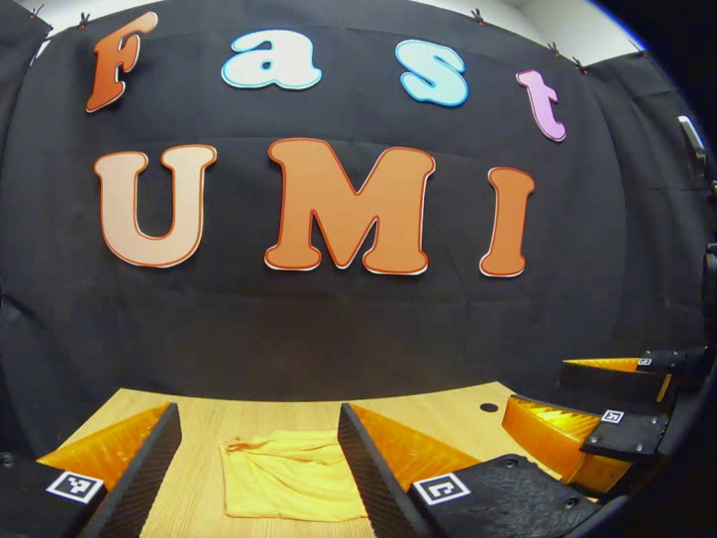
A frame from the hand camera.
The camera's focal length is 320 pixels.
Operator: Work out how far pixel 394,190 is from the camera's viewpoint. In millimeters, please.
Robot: 705 mm
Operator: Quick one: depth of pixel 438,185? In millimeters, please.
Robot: 732 mm
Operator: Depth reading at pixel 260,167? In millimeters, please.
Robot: 650 mm
